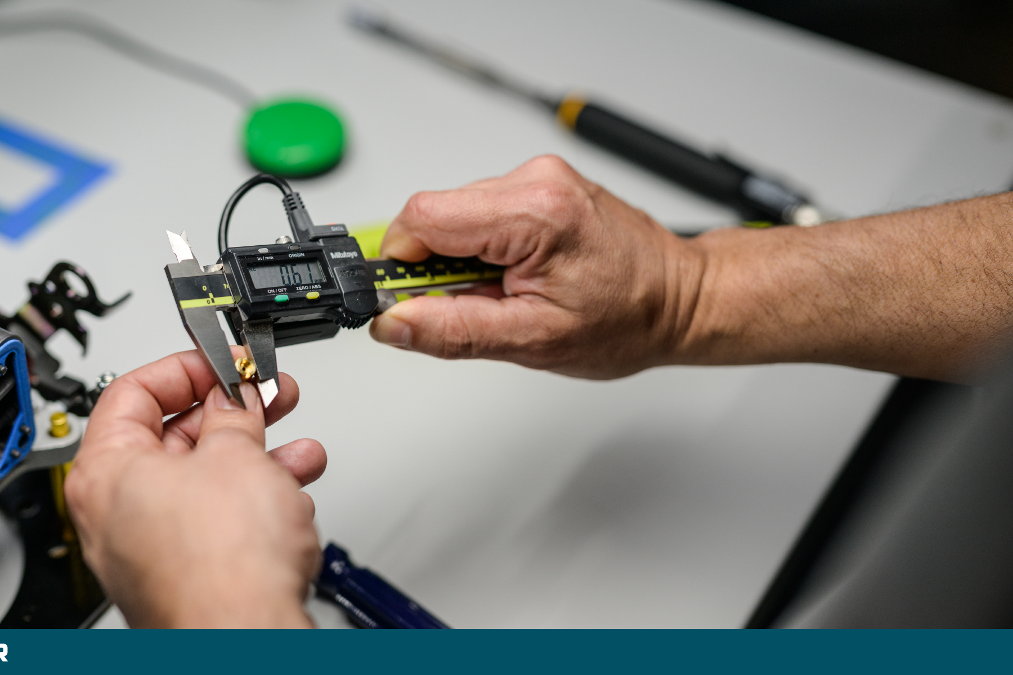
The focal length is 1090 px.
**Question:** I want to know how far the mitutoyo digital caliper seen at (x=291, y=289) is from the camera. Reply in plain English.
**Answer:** I'd estimate 0.46 meters.

